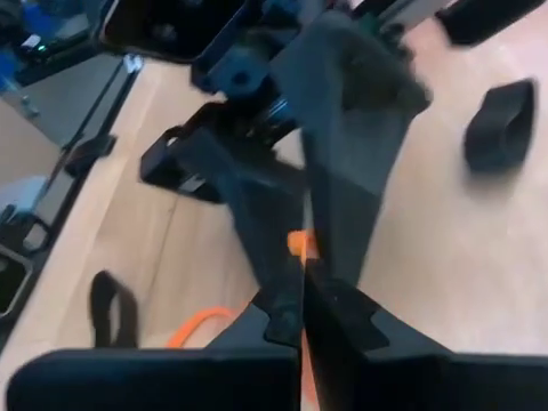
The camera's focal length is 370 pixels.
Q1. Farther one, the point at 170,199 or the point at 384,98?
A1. the point at 170,199

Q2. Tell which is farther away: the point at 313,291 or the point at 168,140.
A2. the point at 168,140

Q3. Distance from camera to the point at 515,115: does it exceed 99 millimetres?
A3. yes

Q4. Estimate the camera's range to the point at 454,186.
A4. around 190 millimetres

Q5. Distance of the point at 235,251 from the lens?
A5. around 219 millimetres

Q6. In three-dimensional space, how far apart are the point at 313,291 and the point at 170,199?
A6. around 210 millimetres

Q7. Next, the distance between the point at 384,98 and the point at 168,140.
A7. around 104 millimetres

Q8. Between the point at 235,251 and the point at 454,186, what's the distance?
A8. around 125 millimetres

